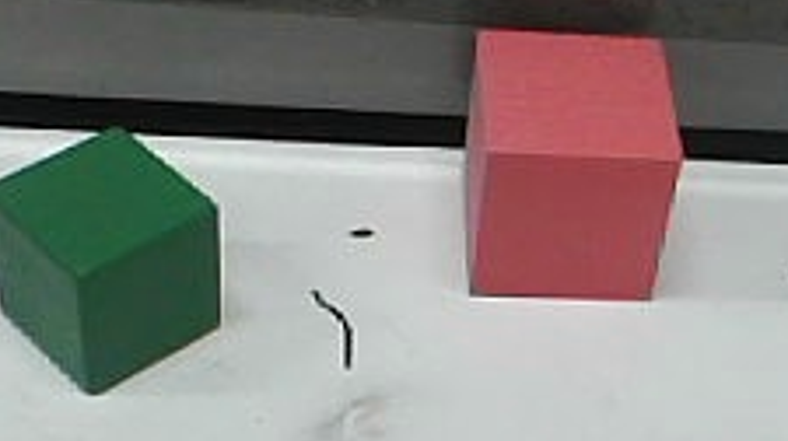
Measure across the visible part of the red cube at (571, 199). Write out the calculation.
Physical span ≈ 8.3 cm
Endpoints: (567, 297), (579, 35)
Apparent span = √((579 − 567)² + (297 − 35)²) = 262 px
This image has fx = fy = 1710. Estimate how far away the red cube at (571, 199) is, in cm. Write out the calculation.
Distance from the camera = focal length × physical span ÷ apparent span = 1710 × 8.3 ÷ 262 = 54.2 cm
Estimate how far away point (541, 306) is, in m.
0.544
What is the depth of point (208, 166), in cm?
57.5
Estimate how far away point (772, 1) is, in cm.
55.4
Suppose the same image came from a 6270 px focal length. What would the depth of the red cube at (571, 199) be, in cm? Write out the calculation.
Distance from the camera = focal length × physical span ÷ apparent span = 6270 × 8.3 ÷ 262 = 198.6 cm
